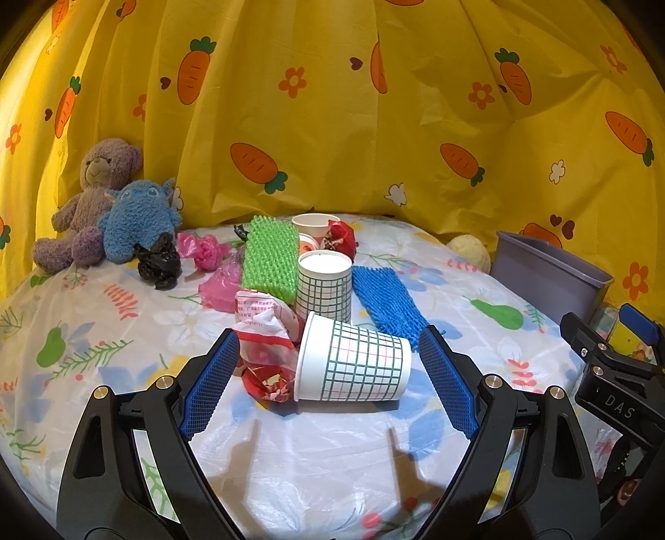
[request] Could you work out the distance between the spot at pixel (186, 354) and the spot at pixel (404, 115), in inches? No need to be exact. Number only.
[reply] 26
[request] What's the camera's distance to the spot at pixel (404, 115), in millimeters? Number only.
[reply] 543
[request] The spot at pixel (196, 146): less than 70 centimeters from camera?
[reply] yes
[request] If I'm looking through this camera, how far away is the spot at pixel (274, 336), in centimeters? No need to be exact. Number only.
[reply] 16
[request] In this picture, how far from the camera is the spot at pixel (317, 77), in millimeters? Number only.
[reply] 445
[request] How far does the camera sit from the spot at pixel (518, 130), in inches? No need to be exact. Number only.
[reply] 20
